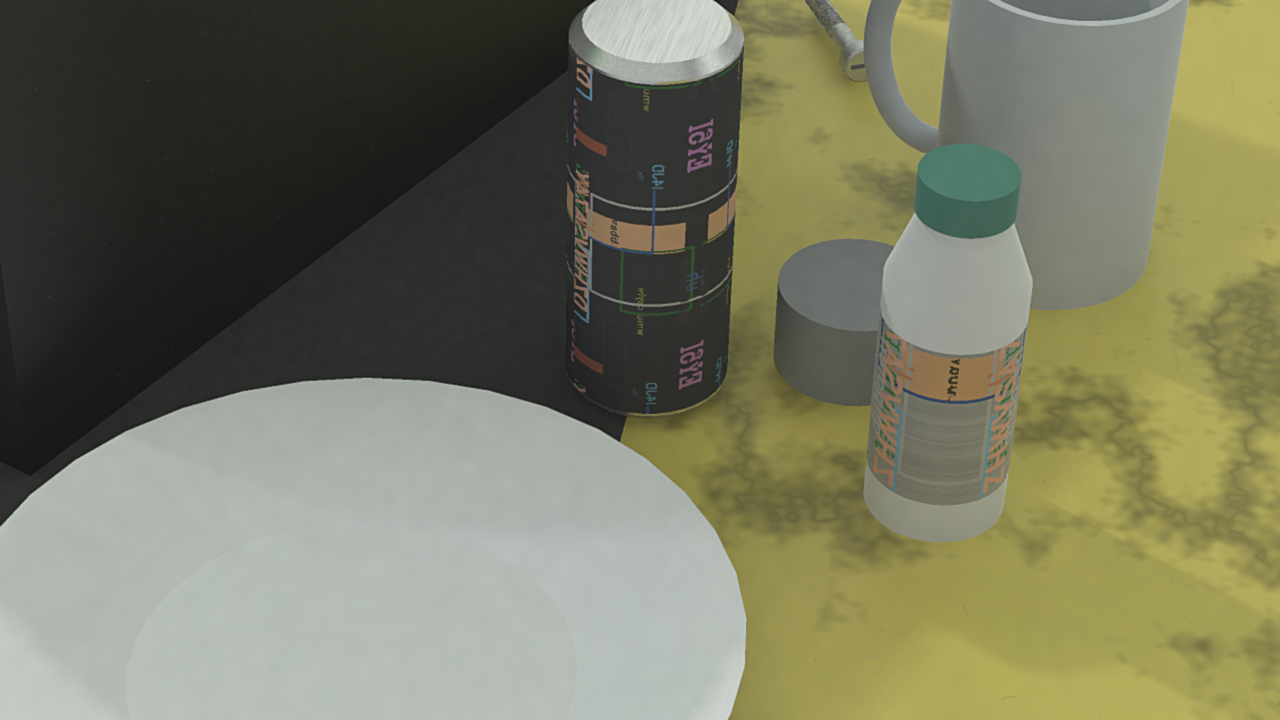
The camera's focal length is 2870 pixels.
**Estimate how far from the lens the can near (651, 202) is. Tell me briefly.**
Around 87.1 cm.

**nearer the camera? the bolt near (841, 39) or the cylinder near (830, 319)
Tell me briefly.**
The cylinder sits closer.

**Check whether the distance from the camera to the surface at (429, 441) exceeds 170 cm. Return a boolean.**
false

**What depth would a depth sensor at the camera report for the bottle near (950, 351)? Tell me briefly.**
I'd say 84.0 cm.

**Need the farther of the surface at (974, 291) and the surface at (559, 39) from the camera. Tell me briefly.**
the surface at (559, 39)

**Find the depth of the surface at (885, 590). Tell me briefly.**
Estimated at 86.6 cm.

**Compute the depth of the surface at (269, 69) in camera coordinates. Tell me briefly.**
Looks like 92.9 cm.

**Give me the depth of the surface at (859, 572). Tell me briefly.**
Maybe 87.3 cm.

